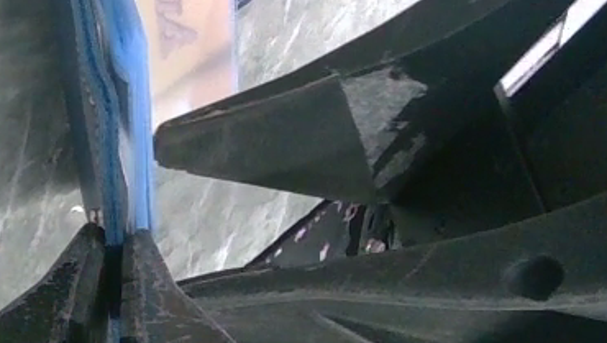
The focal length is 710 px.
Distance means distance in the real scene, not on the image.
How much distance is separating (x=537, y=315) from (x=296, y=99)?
7.2cm

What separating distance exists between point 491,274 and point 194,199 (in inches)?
6.64

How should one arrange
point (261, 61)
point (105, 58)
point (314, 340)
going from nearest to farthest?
point (105, 58) < point (314, 340) < point (261, 61)

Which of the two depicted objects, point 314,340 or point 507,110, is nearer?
point 314,340

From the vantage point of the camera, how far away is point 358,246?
453 mm

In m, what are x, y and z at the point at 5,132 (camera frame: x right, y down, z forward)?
(-0.086, -0.011, 0.192)

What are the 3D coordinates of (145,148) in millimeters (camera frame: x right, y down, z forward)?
(-30, -4, 130)

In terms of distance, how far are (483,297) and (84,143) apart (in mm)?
119

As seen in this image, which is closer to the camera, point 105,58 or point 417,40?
point 105,58

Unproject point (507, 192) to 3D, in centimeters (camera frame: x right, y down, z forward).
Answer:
(4.8, 0.5, 18.9)

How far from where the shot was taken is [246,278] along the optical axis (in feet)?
0.509

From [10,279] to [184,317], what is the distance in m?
0.146

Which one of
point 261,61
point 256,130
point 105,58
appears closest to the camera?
point 105,58

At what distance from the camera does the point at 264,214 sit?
1.151ft

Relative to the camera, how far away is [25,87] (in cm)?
19.3

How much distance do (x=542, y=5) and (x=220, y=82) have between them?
0.105 meters

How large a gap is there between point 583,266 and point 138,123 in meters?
0.082

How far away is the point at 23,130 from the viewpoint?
0.199 meters

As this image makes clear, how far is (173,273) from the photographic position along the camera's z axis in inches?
11.79

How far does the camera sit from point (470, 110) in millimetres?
198

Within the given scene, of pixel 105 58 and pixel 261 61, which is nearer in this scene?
pixel 105 58

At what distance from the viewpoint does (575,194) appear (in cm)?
17.4

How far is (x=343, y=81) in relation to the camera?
0.592ft
